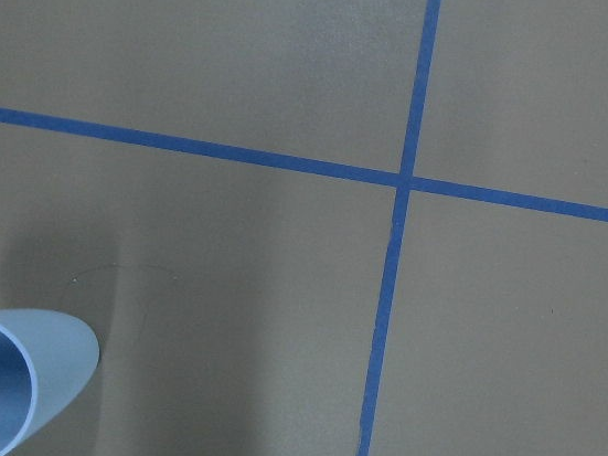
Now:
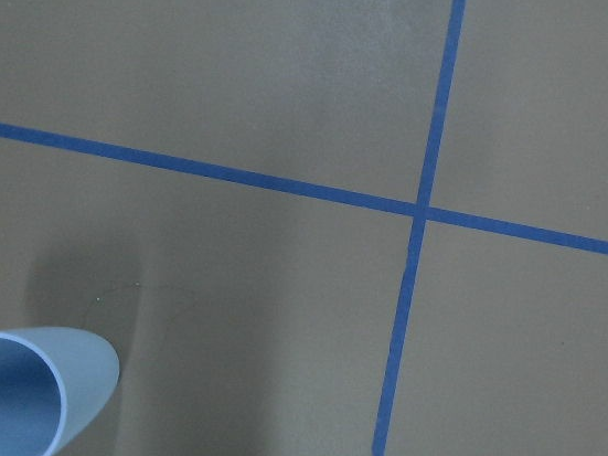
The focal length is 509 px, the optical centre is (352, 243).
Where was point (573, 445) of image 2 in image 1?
[504, 340]
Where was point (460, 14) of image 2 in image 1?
out of view
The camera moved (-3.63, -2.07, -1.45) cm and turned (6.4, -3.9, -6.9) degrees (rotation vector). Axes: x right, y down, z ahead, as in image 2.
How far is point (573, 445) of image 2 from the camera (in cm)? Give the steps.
In image 1: (504, 340)
Lens distortion: small
Without the rotation = (504, 340) rotated by (-6.4, 3.9, 6.9) degrees = (531, 424)
Shift in x = 531 − 573 = -42 px
Pixels from centre = 531 − 352 = 179 px
Depth = (focal length × move right − pixels from centre × move ahead) / shift = (509 × (-3.63) − 179 × (-1.45)) / (-42) = (-1847.67 − (-259.55)) / (-42) = -1588.12 / (-42) = 37.8 cm
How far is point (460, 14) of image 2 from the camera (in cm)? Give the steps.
In image 1: out of view, so can't triangulate
Depth by eye ≈ 40.5 cm
